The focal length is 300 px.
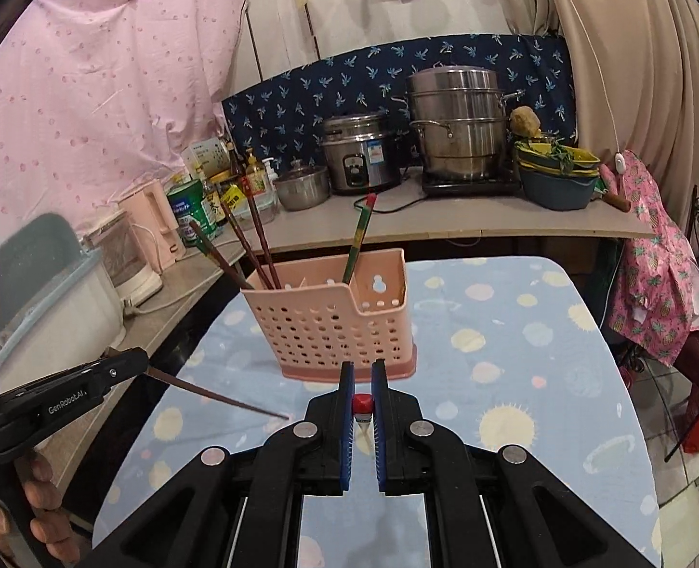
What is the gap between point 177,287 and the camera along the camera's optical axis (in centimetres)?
60.2

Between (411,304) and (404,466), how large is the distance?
0.42m

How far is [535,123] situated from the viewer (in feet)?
2.24

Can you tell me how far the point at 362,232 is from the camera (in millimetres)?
272

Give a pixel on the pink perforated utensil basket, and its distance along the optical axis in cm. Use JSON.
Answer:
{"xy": [334, 326], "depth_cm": 32.3}

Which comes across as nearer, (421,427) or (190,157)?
(421,427)

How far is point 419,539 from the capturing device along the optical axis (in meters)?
0.18

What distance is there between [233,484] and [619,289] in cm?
97.6

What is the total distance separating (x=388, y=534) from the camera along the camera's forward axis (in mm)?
197

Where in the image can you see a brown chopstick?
[212, 395]

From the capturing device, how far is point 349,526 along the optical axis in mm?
211

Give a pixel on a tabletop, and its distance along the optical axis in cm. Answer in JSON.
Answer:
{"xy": [459, 222], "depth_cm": 62.9}

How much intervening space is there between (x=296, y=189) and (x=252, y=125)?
1.801 ft

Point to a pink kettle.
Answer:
(152, 225)

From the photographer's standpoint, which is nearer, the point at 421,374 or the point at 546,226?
the point at 421,374

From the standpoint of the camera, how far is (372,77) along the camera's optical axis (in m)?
0.92

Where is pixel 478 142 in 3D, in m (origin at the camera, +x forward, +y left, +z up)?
(0.667, -0.332, 0.374)

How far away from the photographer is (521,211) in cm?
63.0

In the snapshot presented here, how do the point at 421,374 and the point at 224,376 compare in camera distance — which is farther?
the point at 224,376

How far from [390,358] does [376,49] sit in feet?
3.56

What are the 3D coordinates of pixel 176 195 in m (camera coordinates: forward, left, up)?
(0.788, 0.540, 0.278)

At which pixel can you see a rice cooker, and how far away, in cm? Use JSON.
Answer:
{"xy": [358, 155], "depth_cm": 85.2}
